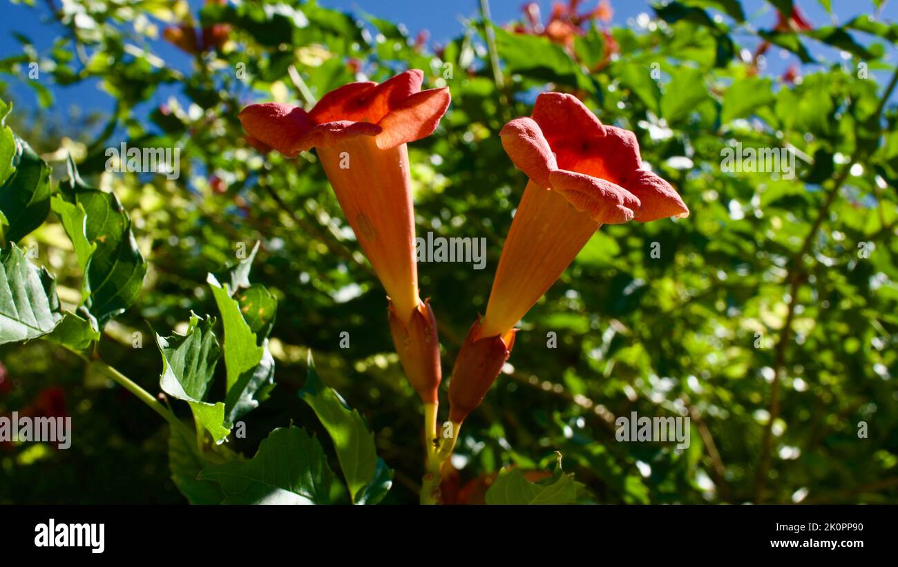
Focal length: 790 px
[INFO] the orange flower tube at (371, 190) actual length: 3.1 in
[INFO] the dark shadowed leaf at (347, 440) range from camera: 7.3 in
